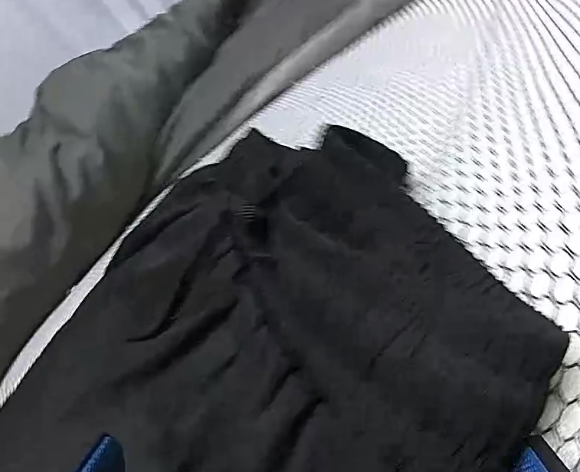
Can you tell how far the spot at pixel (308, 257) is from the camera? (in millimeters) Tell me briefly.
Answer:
The spot at pixel (308, 257) lies at roughly 176 millimeters from the camera.
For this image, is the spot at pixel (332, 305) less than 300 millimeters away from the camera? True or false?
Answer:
True
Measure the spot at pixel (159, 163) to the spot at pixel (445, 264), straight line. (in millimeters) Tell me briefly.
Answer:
distance from the spot at pixel (159, 163) to the spot at pixel (445, 264) is roughly 567 millimeters
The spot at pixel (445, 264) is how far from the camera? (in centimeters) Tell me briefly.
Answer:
The spot at pixel (445, 264) has a depth from the camera of 13.6 centimeters.
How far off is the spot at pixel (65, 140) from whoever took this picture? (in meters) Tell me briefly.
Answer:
The spot at pixel (65, 140) sits 0.614 meters from the camera.
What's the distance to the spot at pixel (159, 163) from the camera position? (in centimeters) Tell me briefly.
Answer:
Looking through the camera, the spot at pixel (159, 163) is about 64.3 centimeters away.
